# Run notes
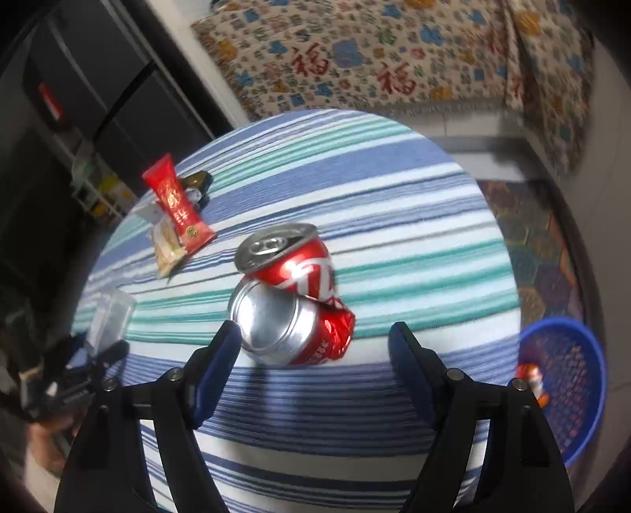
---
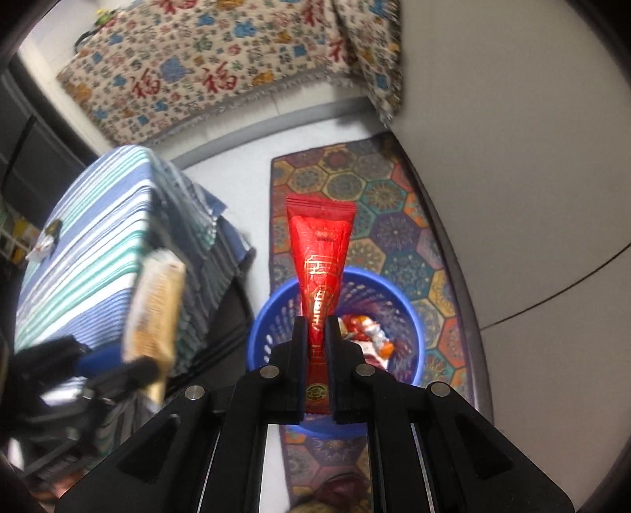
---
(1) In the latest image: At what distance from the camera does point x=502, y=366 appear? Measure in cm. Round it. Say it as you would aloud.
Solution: thirty-one centimetres
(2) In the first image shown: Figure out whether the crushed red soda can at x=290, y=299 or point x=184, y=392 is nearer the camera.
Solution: point x=184, y=392
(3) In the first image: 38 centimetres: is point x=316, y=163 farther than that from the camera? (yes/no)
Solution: no
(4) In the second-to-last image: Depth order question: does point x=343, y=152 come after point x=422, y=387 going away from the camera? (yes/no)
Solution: yes
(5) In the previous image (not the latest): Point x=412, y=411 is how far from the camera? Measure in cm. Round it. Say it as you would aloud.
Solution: ten centimetres
